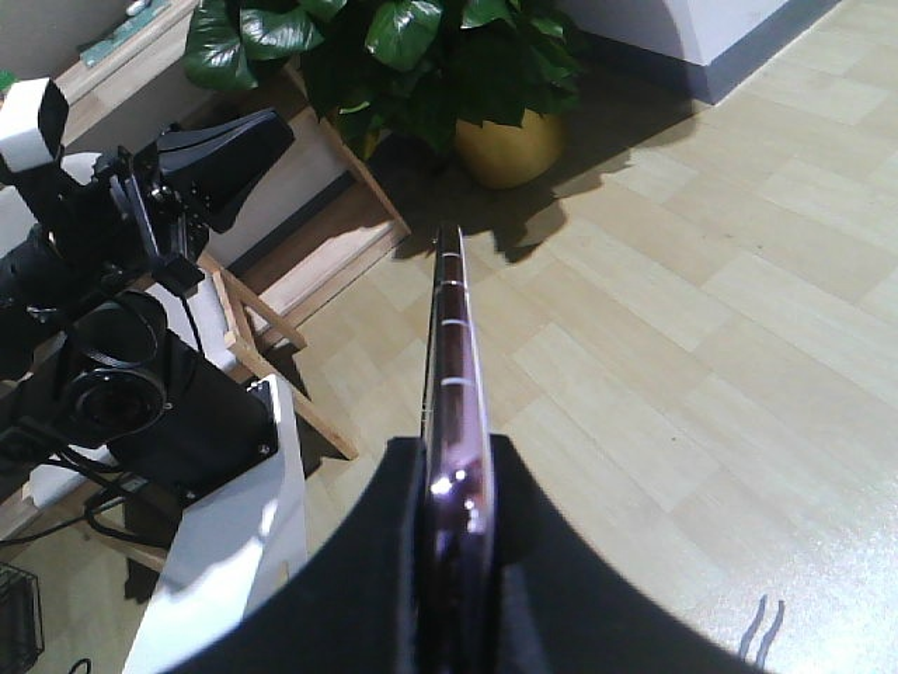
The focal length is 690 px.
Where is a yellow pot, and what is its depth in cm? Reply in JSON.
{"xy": [508, 148], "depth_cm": 175.7}
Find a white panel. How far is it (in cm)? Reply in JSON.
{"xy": [226, 549], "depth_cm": 54.1}
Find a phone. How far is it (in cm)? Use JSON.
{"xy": [452, 353], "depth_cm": 12.7}
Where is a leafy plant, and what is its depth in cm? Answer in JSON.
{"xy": [409, 42], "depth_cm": 120.1}
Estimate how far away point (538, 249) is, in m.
1.693
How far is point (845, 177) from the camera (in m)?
1.413
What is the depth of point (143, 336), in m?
0.441
